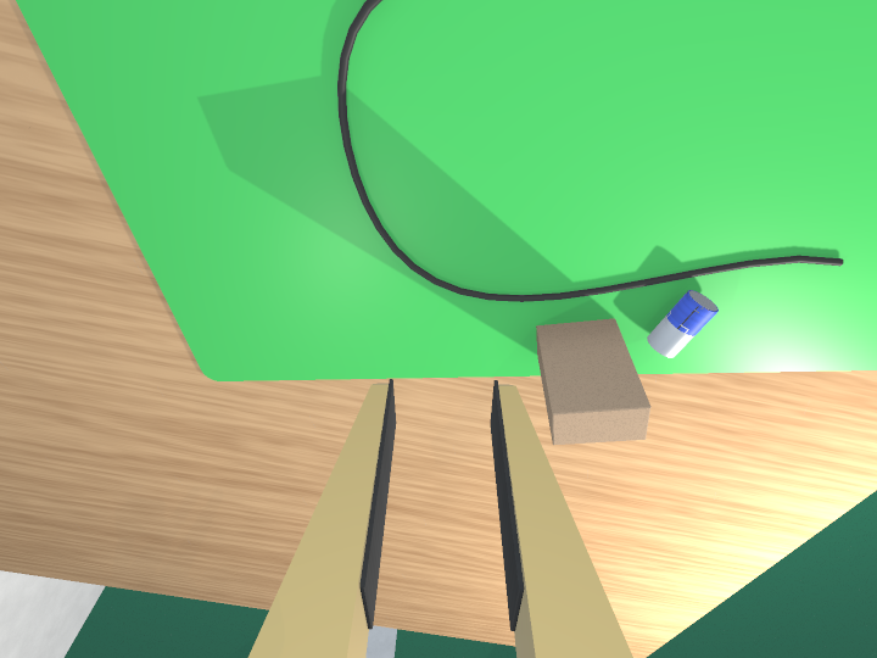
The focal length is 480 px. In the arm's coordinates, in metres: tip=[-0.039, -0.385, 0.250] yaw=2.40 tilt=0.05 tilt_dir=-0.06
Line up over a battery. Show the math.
Battery: at (682, 323)
Where the gripper would land: (460, 96)
Offset right in the image ~ 0.174 m
Offset up in the image ~ -0.153 m
Image right, in the arm's axes = (cos(yaw), sin(yaw)) = (cos(2.40), sin(2.40)) = (-0.737, 0.675)
Image up, in the arm's axes = (-sin(yaw), cos(yaw)) = (-0.675, -0.737)
Move = offset right * image right + offset up * image up = 0.174 * (-0.737, 0.675) + (-0.153) * (-0.675, -0.737) = (-0.025, 0.230) m
Goal = tip + move = (-0.039, -0.385) + (-0.025, 0.230) = (-0.064, -0.155) m
Length of the move = sqrt((-0.025)**2 + 0.230**2) = 0.231 m
Lined up before the move (within 0.02 m)? 0.231 >= 0.02, so no
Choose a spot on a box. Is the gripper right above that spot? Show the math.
Box: at (591, 384)
Where the gripper would land: (460, 96)
Offset right in the image ~ 0.098 m
Offset up in the image ~ -0.171 m
Image right, in the arm's axes = (cos(yaw), sin(yaw)) = (cos(2.40), sin(2.40)) = (-0.737, 0.675)
Image up, in the arm's axes = (-sin(yaw), cos(yaw)) = (-0.675, -0.737)
Move = offset right * image right + offset up * image up = 0.098 * (-0.737, 0.675) + (-0.171) * (-0.675, -0.737) = (0.043, 0.192) m
Goal = tip + move = (-0.039, -0.385) + (0.043, 0.192) = (0.004, -0.193) m
Length of the move = sqrt(0.043**2 + 0.192**2) = 0.197 m
Lined up (within 0.02 m)? 0.197 >= 0.02, so no
